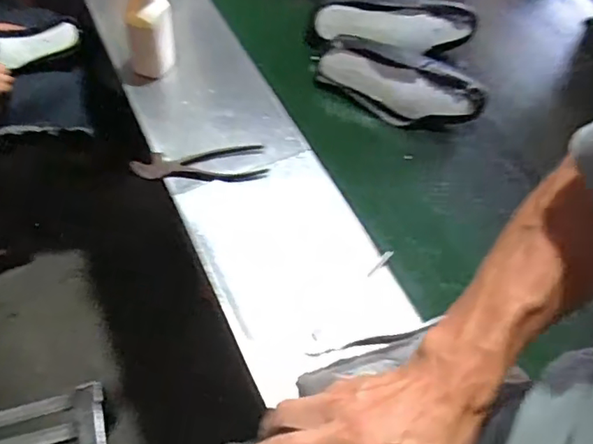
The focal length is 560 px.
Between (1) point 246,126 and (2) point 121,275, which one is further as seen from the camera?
(2) point 121,275

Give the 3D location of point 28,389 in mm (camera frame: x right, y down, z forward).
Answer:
(-720, 449, 1449)

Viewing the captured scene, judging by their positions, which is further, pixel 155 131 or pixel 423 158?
pixel 423 158

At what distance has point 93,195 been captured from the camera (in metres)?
1.258

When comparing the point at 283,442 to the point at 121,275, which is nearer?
the point at 283,442

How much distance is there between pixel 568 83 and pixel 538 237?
2.722 ft

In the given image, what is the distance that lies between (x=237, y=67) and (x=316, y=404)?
664mm

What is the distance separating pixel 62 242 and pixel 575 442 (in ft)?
3.968

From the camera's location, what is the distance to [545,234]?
0.448 meters

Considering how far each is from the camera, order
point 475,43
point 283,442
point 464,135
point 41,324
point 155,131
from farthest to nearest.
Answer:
point 41,324 > point 475,43 > point 464,135 > point 155,131 > point 283,442

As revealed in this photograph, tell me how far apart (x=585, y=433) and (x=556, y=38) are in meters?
0.987

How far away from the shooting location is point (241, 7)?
1.252 metres

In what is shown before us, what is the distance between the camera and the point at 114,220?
1336mm

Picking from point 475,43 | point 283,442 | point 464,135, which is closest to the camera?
point 283,442

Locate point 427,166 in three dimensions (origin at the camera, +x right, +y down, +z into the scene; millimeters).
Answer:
(207, -94, 952)

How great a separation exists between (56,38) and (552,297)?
1.007m

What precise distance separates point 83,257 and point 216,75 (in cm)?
71.9

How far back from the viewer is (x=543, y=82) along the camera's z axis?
1.149 m

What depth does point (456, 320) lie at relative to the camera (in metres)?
0.453

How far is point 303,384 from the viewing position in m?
0.659

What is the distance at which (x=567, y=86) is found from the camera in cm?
115.0

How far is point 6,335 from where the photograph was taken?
1.400m

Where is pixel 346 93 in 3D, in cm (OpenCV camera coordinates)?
(8.2, -22.3, 96.3)
